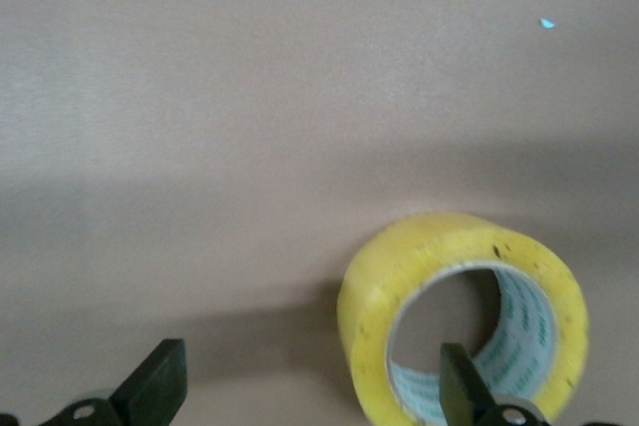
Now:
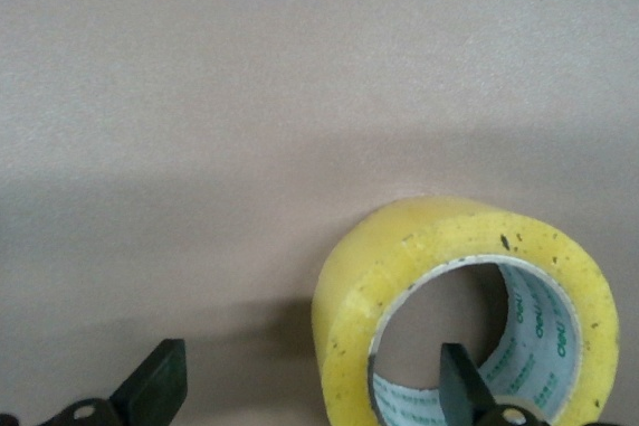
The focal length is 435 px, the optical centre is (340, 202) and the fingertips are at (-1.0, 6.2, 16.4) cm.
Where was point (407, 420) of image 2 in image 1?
[415, 396]
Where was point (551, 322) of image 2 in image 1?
[534, 317]
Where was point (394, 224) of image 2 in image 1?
[408, 235]
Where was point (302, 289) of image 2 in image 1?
[330, 284]
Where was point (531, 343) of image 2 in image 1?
[518, 335]
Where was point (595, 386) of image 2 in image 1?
[569, 368]
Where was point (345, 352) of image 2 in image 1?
[369, 336]
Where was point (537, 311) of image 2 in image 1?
[524, 308]
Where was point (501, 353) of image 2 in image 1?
[493, 343]
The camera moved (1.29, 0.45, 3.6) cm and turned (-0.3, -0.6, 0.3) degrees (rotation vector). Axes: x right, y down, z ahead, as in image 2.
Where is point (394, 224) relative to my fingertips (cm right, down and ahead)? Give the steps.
Same point in image 1: (408, 235)
Lens distortion: small
Without the rotation = (408, 235) rotated by (0.3, 0.6, -0.3) degrees = (413, 232)
Disparity in x = 413 - 394 = 19 px
Pixels from centre = 413 - 340 = 73 px
Depth = (focal length * move right - pixels from centre * move ahead) / disparity = (435 * 1.29 - 73 * 3.6) / 19 = (561.15 - 262.8) / 19 = 298.35 / 19 = 15.7 cm
Right of the camera = (x - centre x) * depth / focal length = (394 - 340) * 15.7 / 435 = 1.9 cm
Down from the camera = (y - centre y) * depth / focal length = (224 - 202) * 15.7 / 435 = 0.8 cm
Offset = (right, down, depth) - fingertips = (1.9, 0.8, 15.7) - (-1.0, 6.2, 16.4) = (2.9, -5.4, -0.7) cm
Between the fingers? no
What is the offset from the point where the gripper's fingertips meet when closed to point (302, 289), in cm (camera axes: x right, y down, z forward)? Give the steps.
Same point in image 1: (330, 284)
Lens distortion: small
Without the rotation = (330, 284) rotated by (0.3, 0.6, -0.3) degrees = (335, 282)
Disparity in x = 335 - 302 = 33 px
Pixels from centre = 335 - 340 = -5 px
Depth = (focal length * move right - pixels from centre * move ahead) / disparity = (435 * 1.29 - (-5) * 3.6) / 33 = (561.15 - (-18)) / 33 = 579.15 / 33 = 17.6 cm
Right of the camera = (x - centre x) * depth / focal length = (302 - 340) * 17.6 / 435 = -1.5 cm
Down from the camera = (y - centre y) * depth / focal length = (289 - 202) * 17.6 / 435 = 3.5 cm
Offset = (right, down, depth) - fingertips = (-1.5, 3.5, 17.6) - (-1.0, 6.2, 16.4) = (-0.5, -2.7, 1.2) cm
Between the fingers? no
